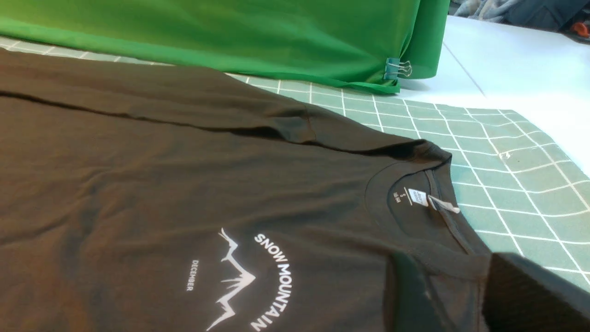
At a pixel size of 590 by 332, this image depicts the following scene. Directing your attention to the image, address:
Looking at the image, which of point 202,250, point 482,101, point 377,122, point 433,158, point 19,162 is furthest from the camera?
point 482,101

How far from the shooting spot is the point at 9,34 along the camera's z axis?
0.603 metres

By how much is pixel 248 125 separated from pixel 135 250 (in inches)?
8.25

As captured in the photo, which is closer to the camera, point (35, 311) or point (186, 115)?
point (35, 311)

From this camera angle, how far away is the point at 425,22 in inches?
23.96

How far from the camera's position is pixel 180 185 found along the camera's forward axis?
380 mm

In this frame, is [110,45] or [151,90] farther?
[110,45]

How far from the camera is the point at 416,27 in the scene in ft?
2.016

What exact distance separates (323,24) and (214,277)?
43.6cm

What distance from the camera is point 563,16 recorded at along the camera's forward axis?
1.138 metres

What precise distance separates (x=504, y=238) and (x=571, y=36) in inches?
41.21

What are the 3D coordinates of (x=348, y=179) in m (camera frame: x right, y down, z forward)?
(0.046, 0.006, 0.423)

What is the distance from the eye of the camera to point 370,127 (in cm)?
54.4

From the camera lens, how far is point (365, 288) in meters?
0.308

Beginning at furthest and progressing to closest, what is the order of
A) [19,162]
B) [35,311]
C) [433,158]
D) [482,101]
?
[482,101] → [433,158] → [19,162] → [35,311]

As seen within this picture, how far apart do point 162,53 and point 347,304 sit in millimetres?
490

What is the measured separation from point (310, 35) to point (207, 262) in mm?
413

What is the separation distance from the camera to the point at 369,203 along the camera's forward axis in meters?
0.395

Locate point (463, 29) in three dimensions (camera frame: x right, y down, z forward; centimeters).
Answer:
(40.5, -36.6, 106.6)

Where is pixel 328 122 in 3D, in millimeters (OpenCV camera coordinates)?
(31, -63, 510)

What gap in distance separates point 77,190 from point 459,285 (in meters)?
0.319

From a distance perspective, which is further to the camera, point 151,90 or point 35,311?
point 151,90

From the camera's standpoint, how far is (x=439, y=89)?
701 millimetres
